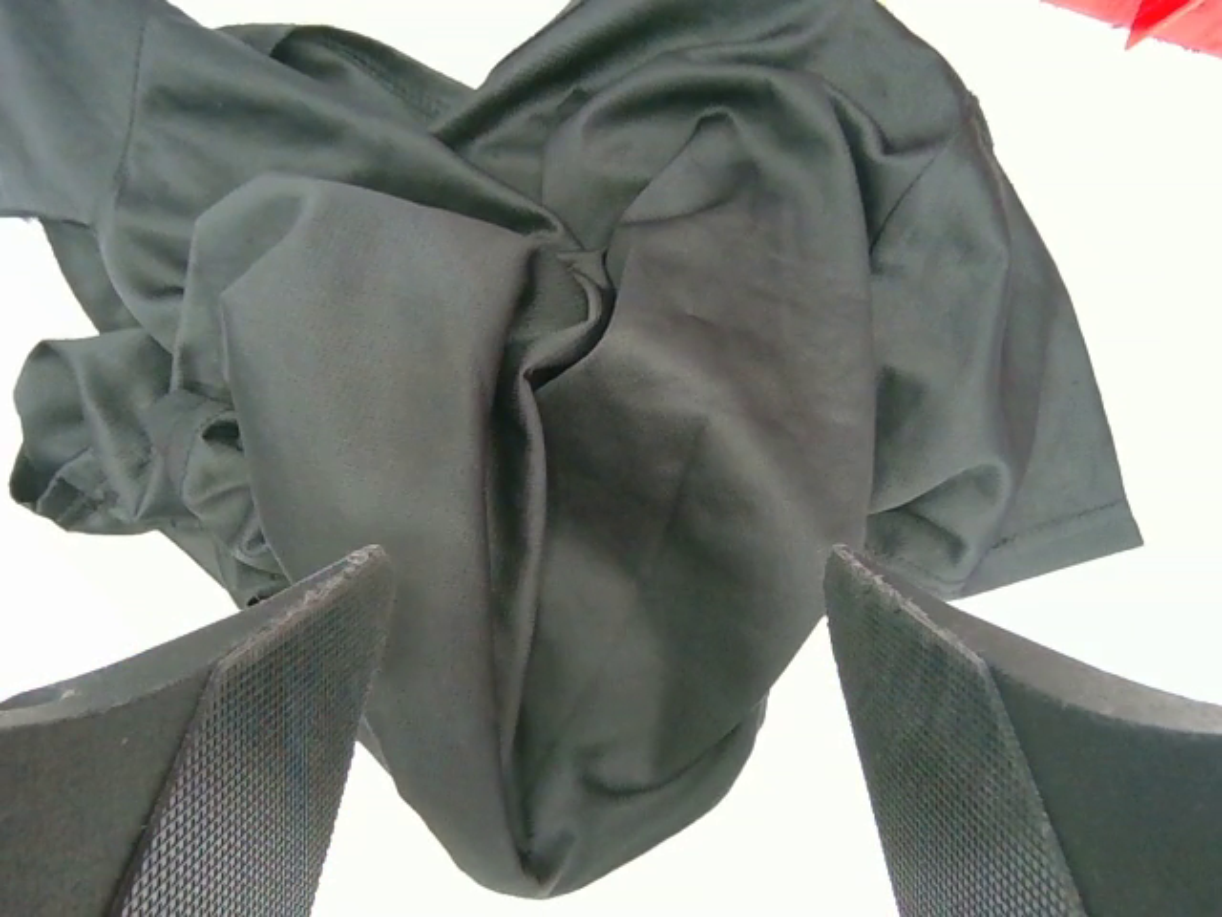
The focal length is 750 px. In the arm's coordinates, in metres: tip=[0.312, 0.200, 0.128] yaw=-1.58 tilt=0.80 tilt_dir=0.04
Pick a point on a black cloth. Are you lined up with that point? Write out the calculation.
Black cloth: at (673, 310)
Going straight down, the gripper lands at: (620, 517)
Error right in the picture ≈ 0.014 m
Error up in the picture ≈ 0.058 m
Picture right, in the arm's axes = (cos(yaw), sin(yaw)) = (cos(-1.58), sin(-1.58)) = (-0.009, -1.000)
Picture up, in the arm's axes = (-sin(yaw), cos(yaw)) = (1.000, -0.009)
Move = error right · picture right + error up · picture up = 0.014 · (-0.009, -1.000) + 0.058 · (1.000, -0.009) = (0.058, -0.015) m
Goal = tip + move = (0.312, 0.200) + (0.058, -0.015) = (0.370, 0.185) m
Distance to move = √(0.058² + (-0.015)²) = 0.060 m
Lined up (within 0.02 m)? 0.060 ≥ 0.02, so no
